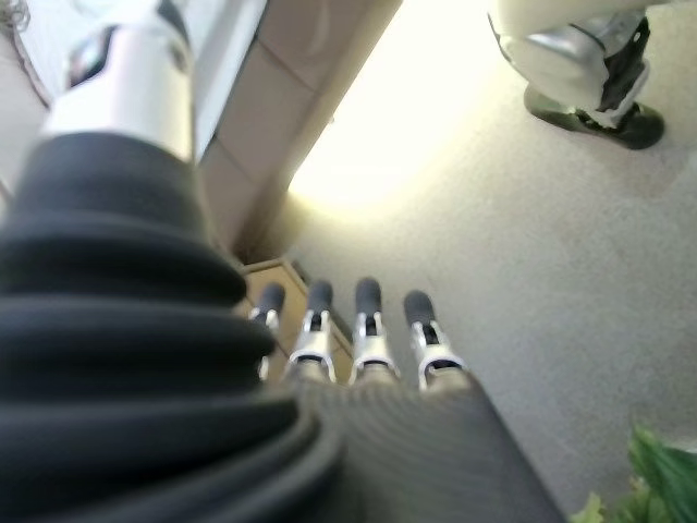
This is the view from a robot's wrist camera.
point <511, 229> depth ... 58 cm
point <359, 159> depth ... 70 cm
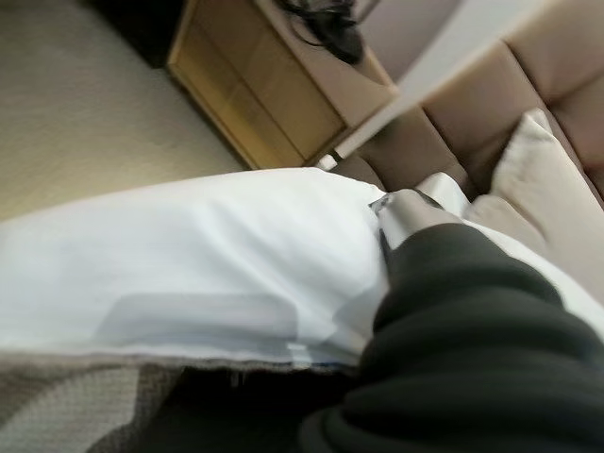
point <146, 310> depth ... 8 cm
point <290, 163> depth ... 71 cm
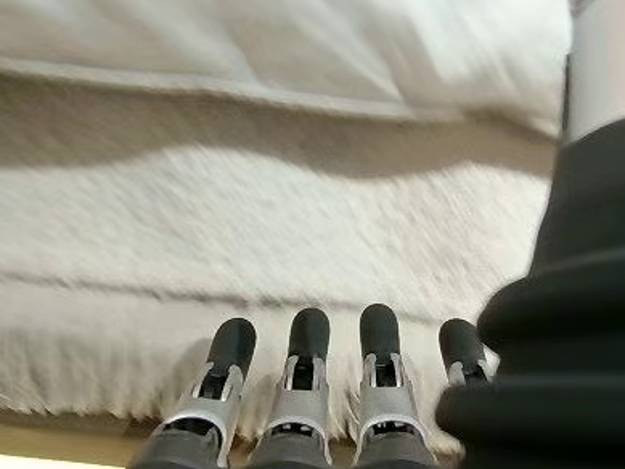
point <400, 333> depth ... 25 cm
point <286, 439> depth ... 10 cm
